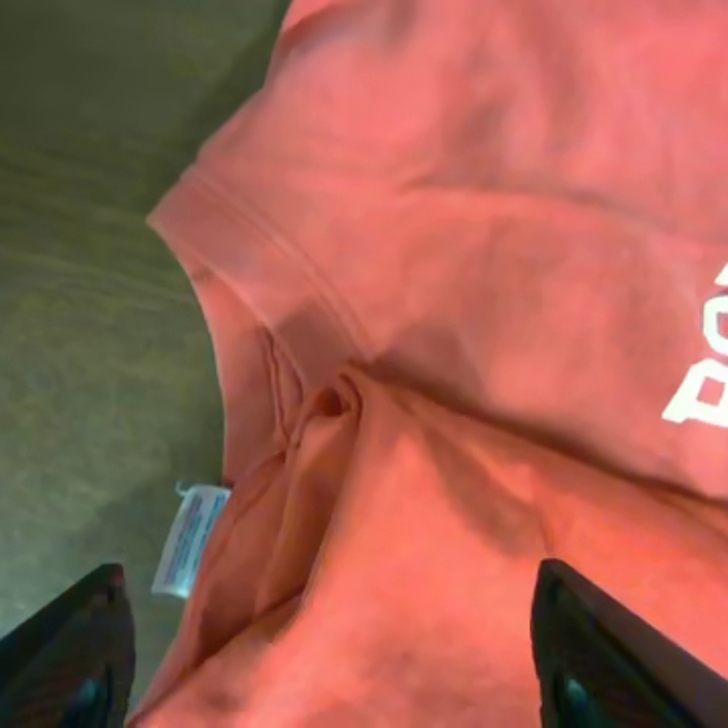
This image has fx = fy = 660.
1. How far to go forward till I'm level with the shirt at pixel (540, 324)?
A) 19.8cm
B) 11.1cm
B) 11.1cm
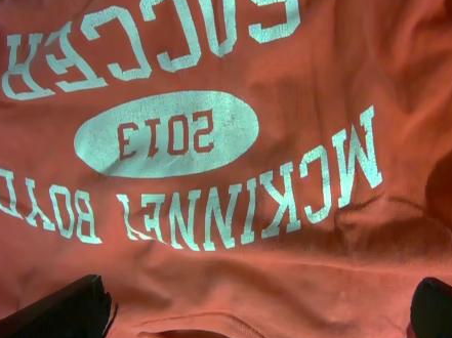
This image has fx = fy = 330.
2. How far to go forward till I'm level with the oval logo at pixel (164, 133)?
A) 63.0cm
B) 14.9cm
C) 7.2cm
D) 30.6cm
B) 14.9cm
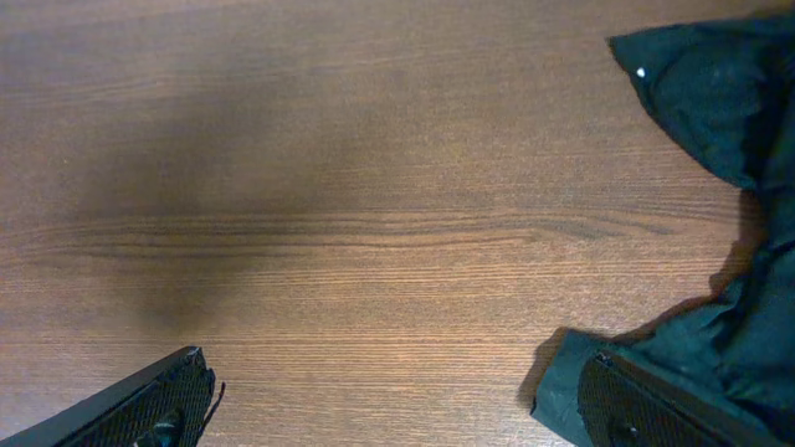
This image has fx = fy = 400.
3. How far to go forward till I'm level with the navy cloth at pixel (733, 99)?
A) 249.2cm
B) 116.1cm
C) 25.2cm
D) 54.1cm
C) 25.2cm
